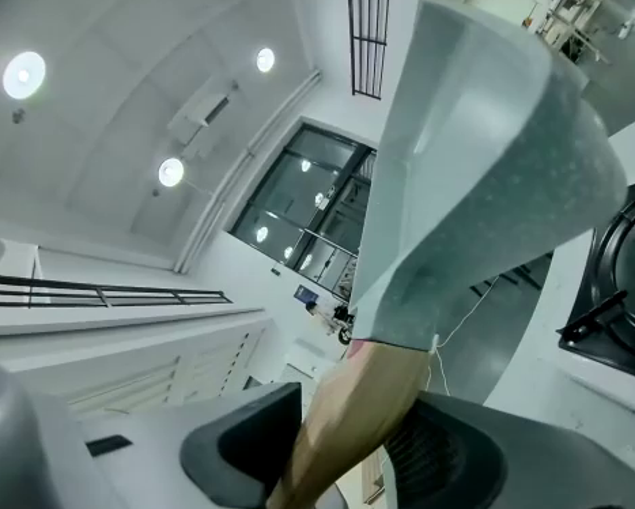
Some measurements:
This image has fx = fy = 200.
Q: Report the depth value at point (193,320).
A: About 2438 mm.
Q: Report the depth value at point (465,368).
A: About 1213 mm.
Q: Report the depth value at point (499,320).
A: About 1166 mm.
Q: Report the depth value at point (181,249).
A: About 4975 mm.
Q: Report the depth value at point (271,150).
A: About 5030 mm.
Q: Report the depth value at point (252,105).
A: About 4849 mm.
